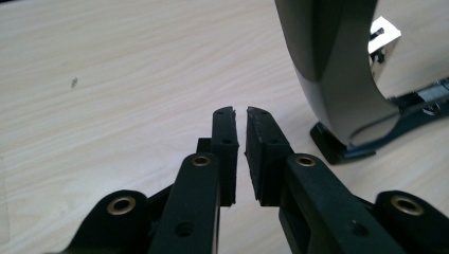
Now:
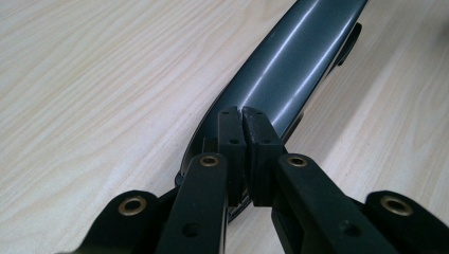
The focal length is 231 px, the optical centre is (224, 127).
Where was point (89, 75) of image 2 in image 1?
[261, 58]
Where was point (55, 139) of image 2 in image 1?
[239, 87]
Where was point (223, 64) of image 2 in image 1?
hidden
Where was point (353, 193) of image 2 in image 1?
[440, 186]
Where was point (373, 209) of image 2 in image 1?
on the gripper
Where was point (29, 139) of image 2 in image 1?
[224, 82]
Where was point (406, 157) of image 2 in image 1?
out of view
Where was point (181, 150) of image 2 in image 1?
[316, 119]
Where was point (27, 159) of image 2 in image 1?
[222, 93]
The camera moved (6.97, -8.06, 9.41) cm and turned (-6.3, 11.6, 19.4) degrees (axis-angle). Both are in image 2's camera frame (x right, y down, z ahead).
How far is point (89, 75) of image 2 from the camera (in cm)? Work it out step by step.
Match in image 1: (261, 58)
Lens distortion: small
Corrected for the turn = (261, 58) rotated by (6.3, -11.6, -19.4) degrees = (185, 29)
Disparity in x = 185 − 89 = 96 px
Pixels from centre = 185 − 224 = -39 px
Depth = (focal length × move right − pixels from centre × move ahead) / disparity = (231 × 6.97 − (-39) × 9.41) / 96 = (1610.07 − (-366.99)) / 96 = 1977.06 / 96 = 20.6 cm
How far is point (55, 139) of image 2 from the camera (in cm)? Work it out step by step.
Match in image 1: (239, 87)
Lens distortion: small
Corrected for the turn = (239, 87) rotated by (6.3, -11.6, -19.4) degrees = (173, 65)
Disparity in x = 173 − 55 = 118 px
Pixels from centre = 173 − 224 = -51 px
Depth = (focal length × move right − pixels from centre × move ahead) / disparity = (231 × 6.97 − (-51) × 9.41) / 118 = (1610.07 − (-479.91)) / 118 = 2089.98 / 118 = 17.7 cm
